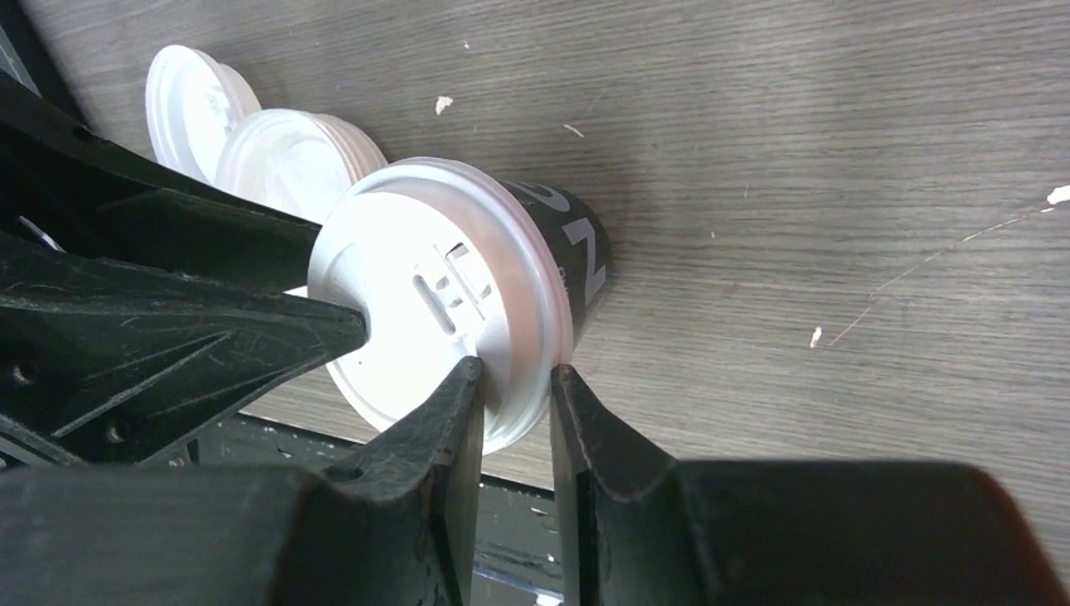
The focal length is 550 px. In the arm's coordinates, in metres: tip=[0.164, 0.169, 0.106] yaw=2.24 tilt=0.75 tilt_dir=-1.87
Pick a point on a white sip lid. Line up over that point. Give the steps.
White sip lid: pixel (429, 258)
Spot straight below the gripper: (517, 376)
Error right in the picture ≈ -0.024 m
Error up in the picture ≈ 0.031 m
Picture right, in the arm's axes = (cos(yaw), sin(yaw)) = (cos(2.24), sin(2.24)) = (-0.620, 0.784)
Picture up, in the arm's axes = (-sin(yaw), cos(yaw)) = (-0.784, -0.620)
Move = error right × picture right + error up × picture up = -0.024 × (-0.620, 0.784) + 0.031 × (-0.784, -0.620) = (-0.009, -0.038) m
New position = tip + move = (0.164, 0.169) + (-0.009, -0.038) = (0.155, 0.131) m
Distance to move = √((-0.009)² + (-0.038)²) = 0.039 m
Lined up before moving (within 0.02 m)? 0.039 ≥ 0.02, so no
